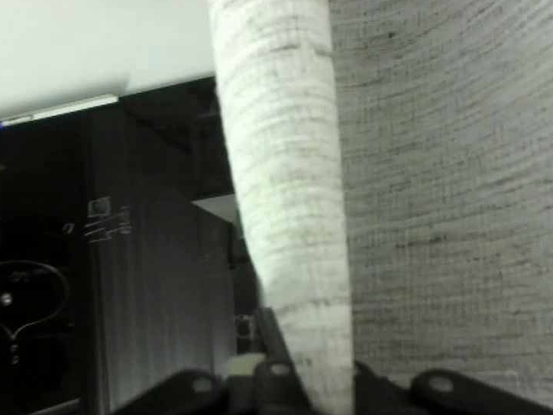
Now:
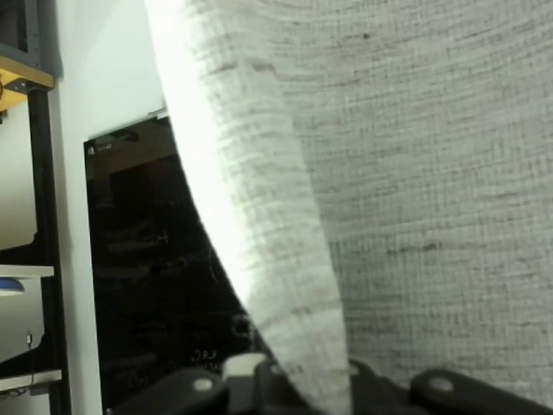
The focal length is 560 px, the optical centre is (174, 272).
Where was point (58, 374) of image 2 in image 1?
out of view
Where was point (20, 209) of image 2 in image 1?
out of view
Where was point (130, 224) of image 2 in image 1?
out of view
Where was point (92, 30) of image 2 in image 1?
out of view
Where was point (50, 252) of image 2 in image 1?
out of view
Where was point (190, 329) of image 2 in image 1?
out of view
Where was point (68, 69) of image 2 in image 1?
out of view
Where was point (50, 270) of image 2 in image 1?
out of view
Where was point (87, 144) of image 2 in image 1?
out of view
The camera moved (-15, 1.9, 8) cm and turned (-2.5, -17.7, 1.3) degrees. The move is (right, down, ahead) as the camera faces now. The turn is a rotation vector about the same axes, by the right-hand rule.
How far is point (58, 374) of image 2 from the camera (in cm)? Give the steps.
In image 1: out of view, so can't triangulate
Depth by eye ≈ 190.6 cm
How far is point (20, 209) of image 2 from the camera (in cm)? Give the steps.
In image 1: out of view, so can't triangulate
Depth by eye ≈ 214.0 cm
